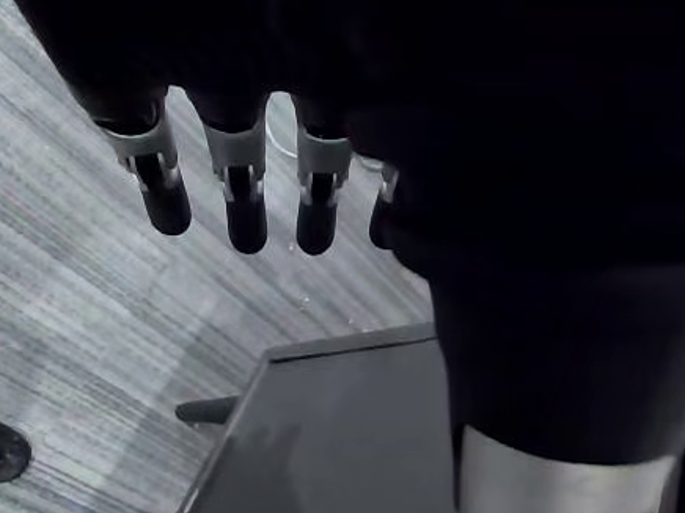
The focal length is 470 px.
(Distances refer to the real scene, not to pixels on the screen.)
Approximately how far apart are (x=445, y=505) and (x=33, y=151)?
2.005ft

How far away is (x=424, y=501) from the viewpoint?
0.230 m

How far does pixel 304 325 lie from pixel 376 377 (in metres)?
0.456

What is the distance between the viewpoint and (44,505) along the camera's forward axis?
515 millimetres

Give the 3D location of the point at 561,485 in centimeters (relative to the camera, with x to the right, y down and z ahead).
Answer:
(2.9, 3.1, 6.0)

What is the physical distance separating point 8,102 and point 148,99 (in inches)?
24.18

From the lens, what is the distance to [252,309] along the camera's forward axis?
0.723 metres

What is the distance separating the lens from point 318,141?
13.4 centimetres

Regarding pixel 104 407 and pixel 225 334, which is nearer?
pixel 104 407

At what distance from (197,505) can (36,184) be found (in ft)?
1.416

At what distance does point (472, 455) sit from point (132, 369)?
62.0cm

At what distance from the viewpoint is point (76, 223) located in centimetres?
59.7

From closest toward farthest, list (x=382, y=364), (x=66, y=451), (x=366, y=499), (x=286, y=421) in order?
(x=366, y=499) → (x=382, y=364) → (x=286, y=421) → (x=66, y=451)

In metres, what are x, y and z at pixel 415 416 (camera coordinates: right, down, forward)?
(0.044, 0.096, 0.275)

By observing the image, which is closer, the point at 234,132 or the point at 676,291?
the point at 676,291

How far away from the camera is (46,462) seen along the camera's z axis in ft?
1.722

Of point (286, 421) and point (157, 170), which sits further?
point (286, 421)

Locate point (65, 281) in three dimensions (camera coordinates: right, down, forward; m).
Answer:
(-0.339, 0.032, 0.576)

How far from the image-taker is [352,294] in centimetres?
84.4

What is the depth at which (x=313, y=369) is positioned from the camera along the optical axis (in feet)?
1.318

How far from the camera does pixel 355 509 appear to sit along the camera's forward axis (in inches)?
10.29

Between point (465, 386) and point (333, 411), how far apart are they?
292mm

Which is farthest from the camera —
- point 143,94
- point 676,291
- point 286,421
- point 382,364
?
point 286,421
